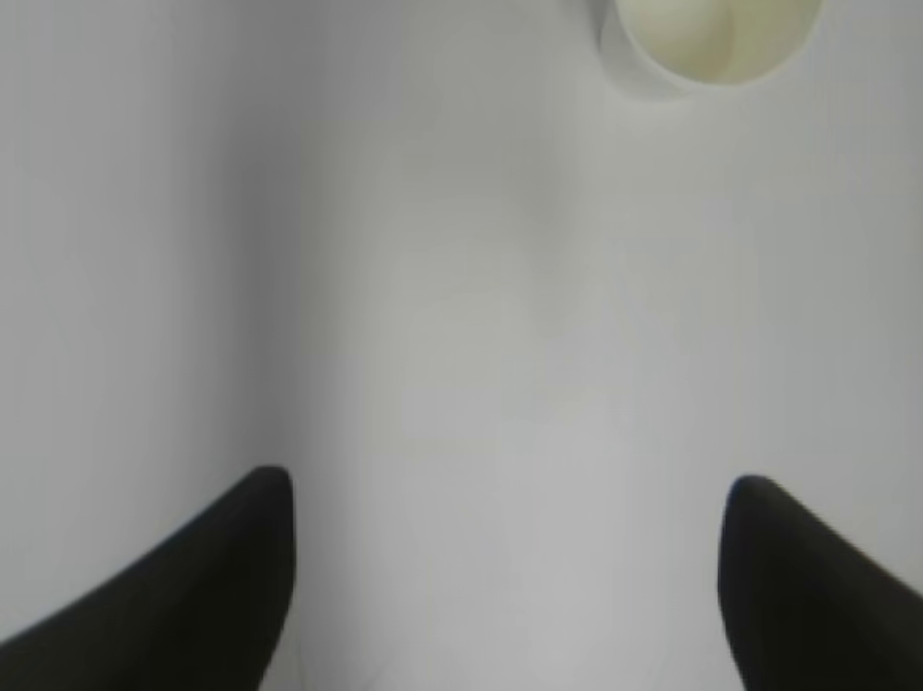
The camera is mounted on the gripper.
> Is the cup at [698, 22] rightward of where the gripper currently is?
Yes.
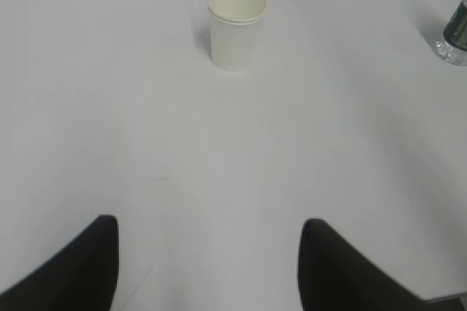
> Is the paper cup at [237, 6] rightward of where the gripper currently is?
Yes.
